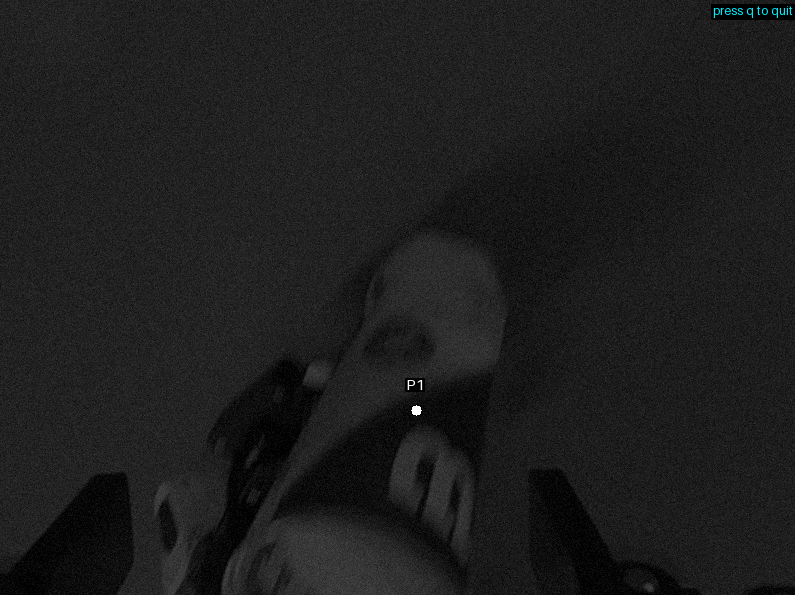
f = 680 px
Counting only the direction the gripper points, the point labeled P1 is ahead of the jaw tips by 0.088 m.
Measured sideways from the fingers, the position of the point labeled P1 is 0.027 m right.
